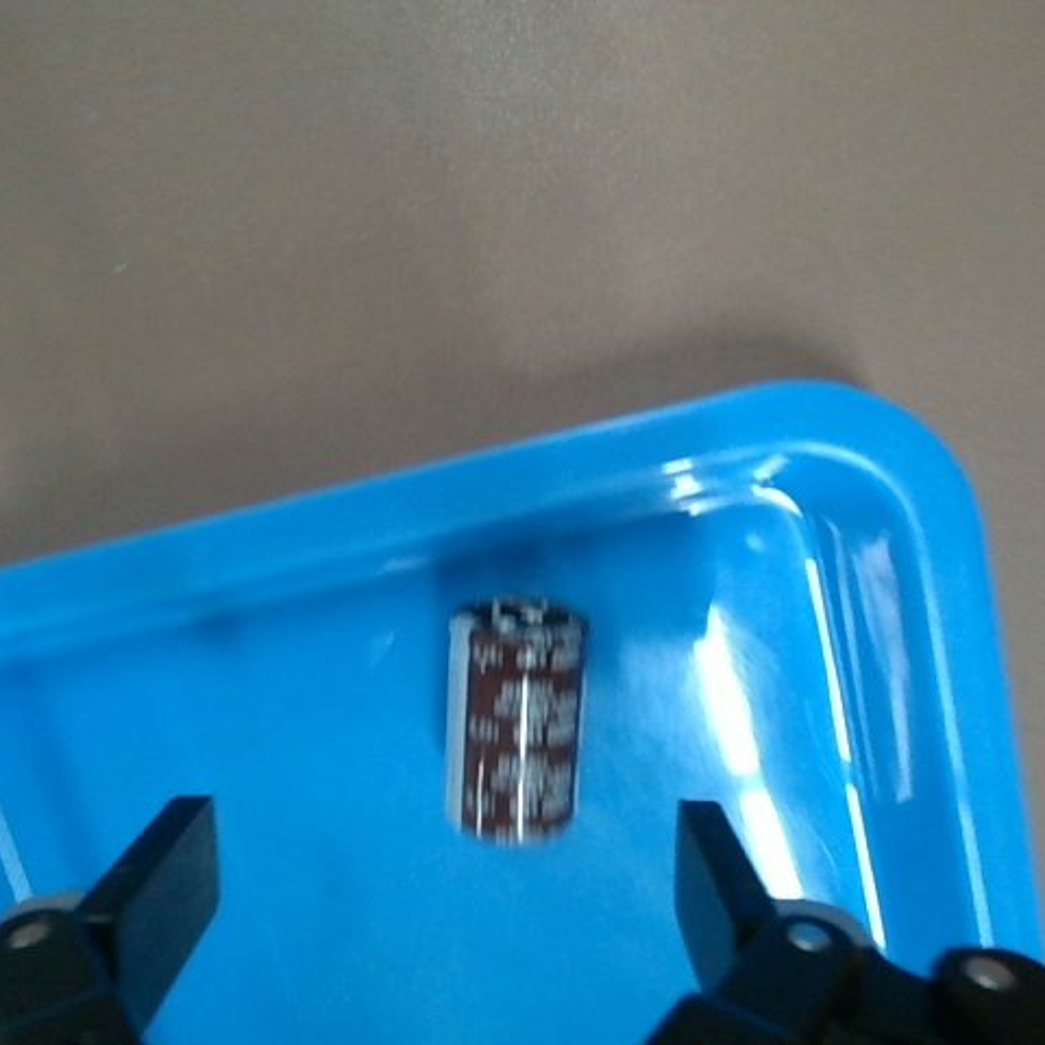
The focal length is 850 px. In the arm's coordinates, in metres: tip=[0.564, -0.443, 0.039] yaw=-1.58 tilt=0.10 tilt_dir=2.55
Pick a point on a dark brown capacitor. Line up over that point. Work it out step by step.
Dark brown capacitor: at (519, 719)
Where the gripper would land: (455, 807)
Gap right in the picture ~ 0.014 m
Gap up in the picture ~ 0.021 m
Picture right, in the arm's axes = (cos(yaw), sin(yaw)) = (cos(-1.58), sin(-1.58)) = (-0.009, -1.000)
Picture up, in the arm's axes = (-sin(yaw), cos(yaw)) = (1.000, -0.009)
Move = gap right * picture right + gap up * picture up = 0.014 * (-0.009, -1.000) + 0.021 * (1.000, -0.009) = (0.021, -0.014) m
Goal = tip + move = (0.564, -0.443) + (0.021, -0.014) = (0.585, -0.457) m
Distance to move = sqrt(0.021**2 + (-0.014)**2) = 0.025 m
Lined up before the move (within 0.02 m)? 0.025 >= 0.02, so no
